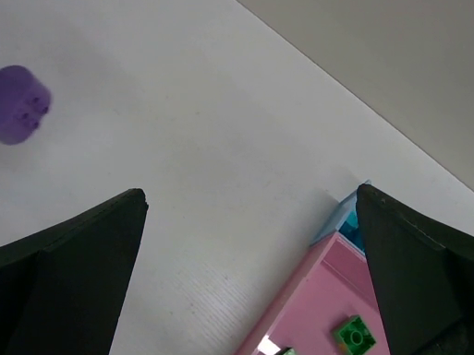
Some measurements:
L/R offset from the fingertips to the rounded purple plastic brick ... 20.1 centimeters left
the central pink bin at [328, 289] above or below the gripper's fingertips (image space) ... below
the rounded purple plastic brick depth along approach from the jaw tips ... 13.3 centimeters
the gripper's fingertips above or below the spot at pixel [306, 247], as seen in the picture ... above
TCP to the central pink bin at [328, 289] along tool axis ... 5.7 centimeters
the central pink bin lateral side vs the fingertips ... right
